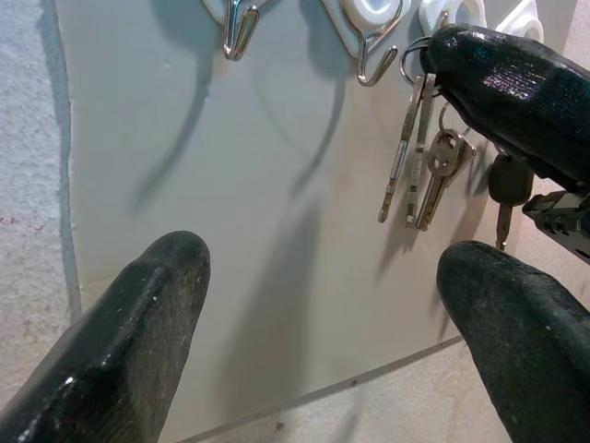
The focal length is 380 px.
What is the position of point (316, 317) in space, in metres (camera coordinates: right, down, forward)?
(0.007, 0.049, 0.189)

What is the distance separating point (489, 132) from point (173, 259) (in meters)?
0.119

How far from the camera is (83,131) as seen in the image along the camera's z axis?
0.381 feet

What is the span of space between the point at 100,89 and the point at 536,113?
140 millimetres

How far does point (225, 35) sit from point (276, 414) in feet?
0.582

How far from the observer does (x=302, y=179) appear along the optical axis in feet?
0.535

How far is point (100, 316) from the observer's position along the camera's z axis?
0.061 m

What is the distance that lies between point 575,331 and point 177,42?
130mm

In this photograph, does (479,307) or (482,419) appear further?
(482,419)

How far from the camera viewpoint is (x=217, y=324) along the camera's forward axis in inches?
6.25

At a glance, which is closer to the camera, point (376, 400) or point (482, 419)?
point (376, 400)

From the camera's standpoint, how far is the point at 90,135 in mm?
117

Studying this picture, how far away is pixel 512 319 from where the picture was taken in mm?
71

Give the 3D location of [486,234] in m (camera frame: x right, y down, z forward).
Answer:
(0.125, 0.010, 0.254)

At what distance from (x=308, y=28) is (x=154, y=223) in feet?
0.314

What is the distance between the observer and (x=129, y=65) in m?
0.117

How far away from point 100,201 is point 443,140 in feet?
0.546

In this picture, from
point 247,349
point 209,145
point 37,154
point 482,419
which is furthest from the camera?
point 482,419

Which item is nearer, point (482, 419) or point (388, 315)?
point (388, 315)

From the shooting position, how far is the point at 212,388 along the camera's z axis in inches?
6.54

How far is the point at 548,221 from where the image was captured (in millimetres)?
144

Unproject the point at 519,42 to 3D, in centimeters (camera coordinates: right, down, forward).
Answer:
(7.3, -5.9, 12.5)

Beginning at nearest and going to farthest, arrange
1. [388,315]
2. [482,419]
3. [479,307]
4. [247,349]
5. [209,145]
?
[479,307], [209,145], [247,349], [388,315], [482,419]
